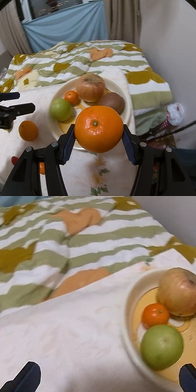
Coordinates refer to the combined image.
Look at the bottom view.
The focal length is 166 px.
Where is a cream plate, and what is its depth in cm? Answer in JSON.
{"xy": [128, 313], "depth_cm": 21.5}
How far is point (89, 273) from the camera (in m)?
0.468
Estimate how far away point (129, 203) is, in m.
0.812
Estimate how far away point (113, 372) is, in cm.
19.6
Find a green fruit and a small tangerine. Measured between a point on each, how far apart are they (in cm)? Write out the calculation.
Green fruit: pixel (161, 347), depth ≈ 16.5 cm
Small tangerine: pixel (155, 314), depth ≈ 20.1 cm
Gap across the image ≈ 3.5 cm
Depth gap = 20.1 - 16.5 = 3.6 cm
Total distance = sqrt(gap across the image^2 + depth gap^2) = sqrt(3.5^2 + 3.6^2) = 5.0 cm
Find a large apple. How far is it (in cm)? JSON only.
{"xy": [182, 292], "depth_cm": 19.0}
